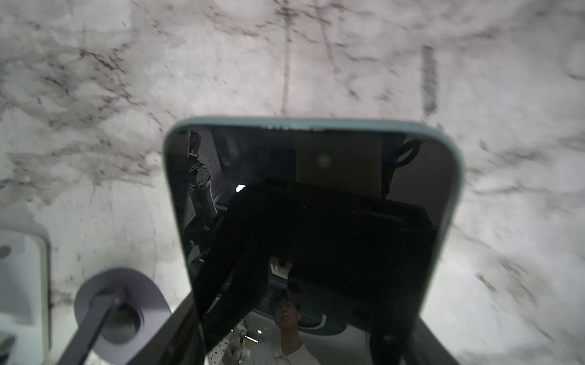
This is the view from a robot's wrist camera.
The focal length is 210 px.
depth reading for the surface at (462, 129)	13.7 centimetres
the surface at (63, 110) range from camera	15.1 centimetres
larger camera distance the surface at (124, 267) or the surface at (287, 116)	the surface at (124, 267)
